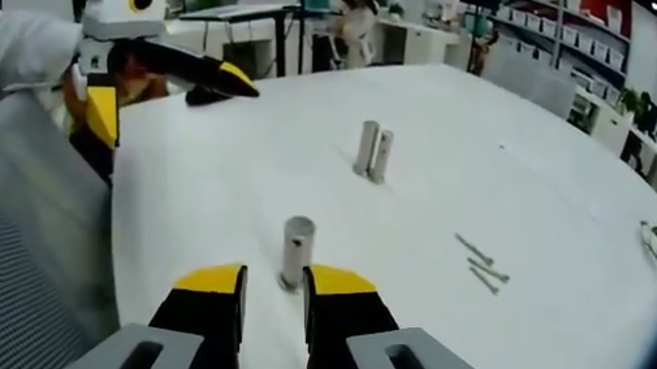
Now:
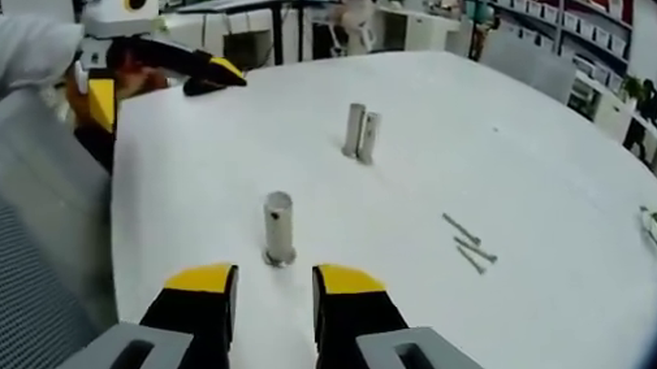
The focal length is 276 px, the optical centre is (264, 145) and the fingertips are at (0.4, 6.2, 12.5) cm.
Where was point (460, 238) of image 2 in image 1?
[473, 258]
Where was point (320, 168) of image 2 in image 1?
[332, 186]
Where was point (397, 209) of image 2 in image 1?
[411, 230]
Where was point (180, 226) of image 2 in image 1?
[185, 242]
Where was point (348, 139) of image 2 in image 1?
[359, 157]
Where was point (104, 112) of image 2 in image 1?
[104, 123]
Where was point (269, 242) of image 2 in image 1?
[286, 267]
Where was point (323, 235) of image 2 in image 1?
[338, 257]
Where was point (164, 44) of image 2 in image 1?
[170, 49]
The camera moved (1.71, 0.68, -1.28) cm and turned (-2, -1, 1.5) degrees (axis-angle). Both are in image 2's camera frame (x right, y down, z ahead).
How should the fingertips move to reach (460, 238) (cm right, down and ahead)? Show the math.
In image 1: (473, 258)
Lens distortion: too large to triangulate
Estimated depth ≈ 20.2 cm
Right of the camera ≈ 18.4 cm
Down from the camera ≈ 8.8 cm
From the fingertips = (right, down, depth) - fingertips = (18.4, 8.8, 20.2) - (0.4, 6.2, 12.5) = (18.0, 2.6, 7.7) cm
Would the fingertips close on that exact spot? no
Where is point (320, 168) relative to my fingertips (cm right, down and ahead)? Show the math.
In image 1: (332, 186)
Lens distortion: small
Without the rotation = (332, 186) rotated by (2, 1, -1.5) degrees = (338, 175)
Parallax in x = 338 - 320 = 18 px
Pixels from centre = 338 - 264 = 74 px
Depth = (focal length × move right - pixels from centre × move ahead) / parallax = (276 × 1.71 - 74 × (-1.28)) / 18 = (471.96 - (-94.72)) / 18 = 566.68 / 18 = 31.5 cm
Right of the camera = (x - centre x) × depth / focal length = (320 - 264) × 31.5 / 276 = 6.4 cm
Down from the camera = (y - centre y) × depth / focal length = (168 - 145) × 31.5 / 276 = 2.6 cm
From the fingertips = (right, down, depth) - fingertips = (6.4, 2.6, 31.5) - (0.4, 6.2, 12.5) = (6.0, -3.6, 19.0) cm
Would the fingertips close on that exact spot? no
